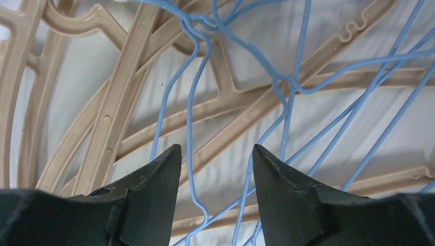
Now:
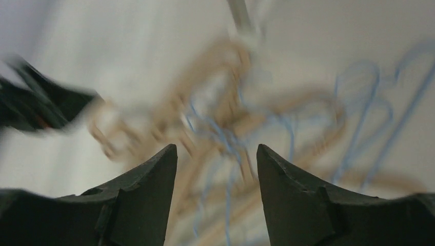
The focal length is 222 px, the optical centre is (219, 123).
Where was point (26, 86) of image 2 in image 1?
moved
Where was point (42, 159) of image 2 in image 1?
out of view
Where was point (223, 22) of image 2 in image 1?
out of view
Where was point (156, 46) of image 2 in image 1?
out of view
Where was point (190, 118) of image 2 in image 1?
out of view
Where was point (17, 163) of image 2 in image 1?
out of view
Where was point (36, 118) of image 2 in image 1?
moved
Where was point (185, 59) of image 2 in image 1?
out of view
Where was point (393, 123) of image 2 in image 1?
out of view
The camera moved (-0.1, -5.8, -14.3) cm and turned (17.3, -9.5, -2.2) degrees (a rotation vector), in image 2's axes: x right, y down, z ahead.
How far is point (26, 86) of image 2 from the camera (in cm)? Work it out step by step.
Same point in image 1: it moved, so can't triangulate
Depth ≈ 27.0 cm
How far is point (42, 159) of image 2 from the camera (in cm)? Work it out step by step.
Same point in image 1: out of view, so can't triangulate
Depth ≈ 49.5 cm
